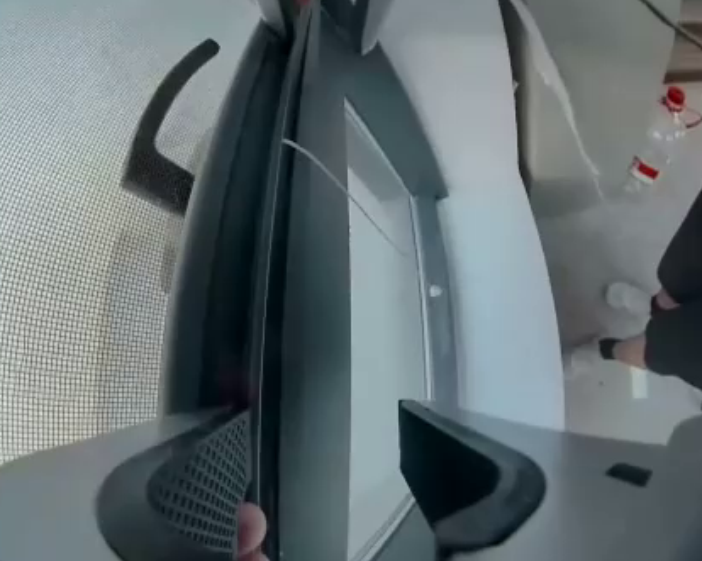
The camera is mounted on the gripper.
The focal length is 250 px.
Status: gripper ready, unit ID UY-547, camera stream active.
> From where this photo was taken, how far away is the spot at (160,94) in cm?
about 11.0 cm
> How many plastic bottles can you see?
One.
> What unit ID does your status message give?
UY-547
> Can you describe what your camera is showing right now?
Two gripper jaws reach in from the bottom around a long dark grey frame, which looks like part of a window, with a fine mesh on the left and a pale ledge on the right. A thin white cord lies across the frame, and a fingertip shows near the left jaw. On the right, a clear bottle with a red cap and part of a person's legs and feet can be seen.
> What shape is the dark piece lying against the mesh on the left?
It is curved like a hook, with a wider base.
